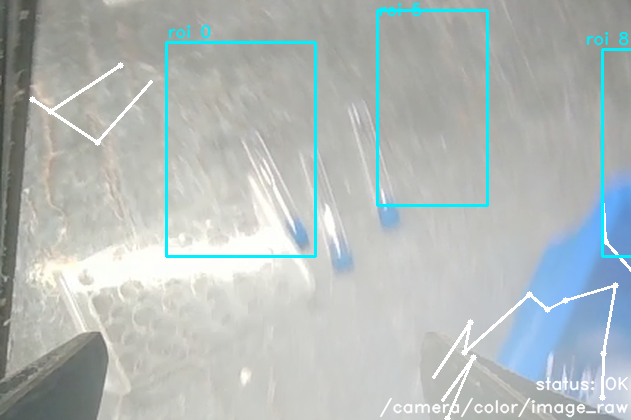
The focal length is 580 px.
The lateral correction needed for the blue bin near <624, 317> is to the right.
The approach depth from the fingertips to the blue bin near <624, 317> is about eleven centimetres.
